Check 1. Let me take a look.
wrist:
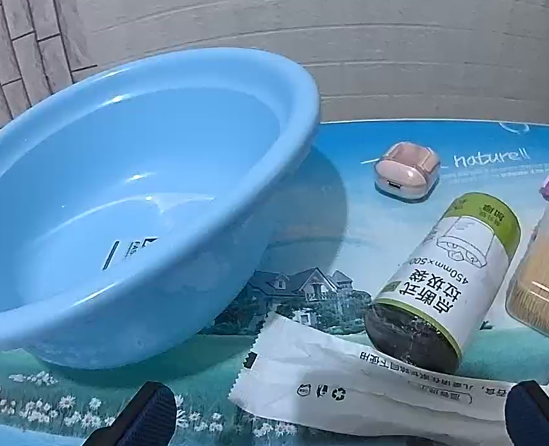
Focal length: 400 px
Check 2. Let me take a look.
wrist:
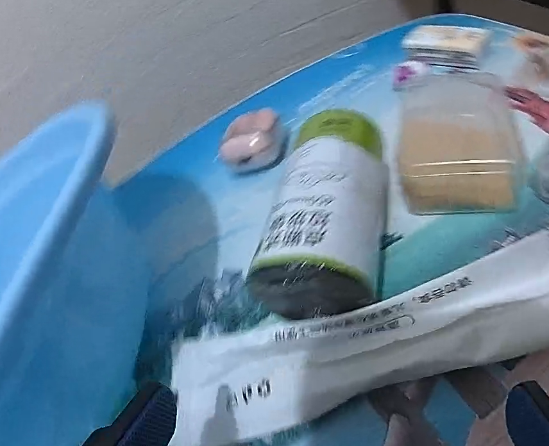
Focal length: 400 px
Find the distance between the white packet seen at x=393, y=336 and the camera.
13.1 centimetres.
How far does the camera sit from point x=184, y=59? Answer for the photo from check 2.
69.5 centimetres.
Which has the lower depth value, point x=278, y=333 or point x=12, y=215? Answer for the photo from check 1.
Point x=278, y=333.
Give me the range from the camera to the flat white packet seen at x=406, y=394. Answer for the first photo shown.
14.9 centimetres.
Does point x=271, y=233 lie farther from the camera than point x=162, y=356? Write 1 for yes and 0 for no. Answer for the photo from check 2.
0
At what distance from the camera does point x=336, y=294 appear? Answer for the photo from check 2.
14.3 centimetres.
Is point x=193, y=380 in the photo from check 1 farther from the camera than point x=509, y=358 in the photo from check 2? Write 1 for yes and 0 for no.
1
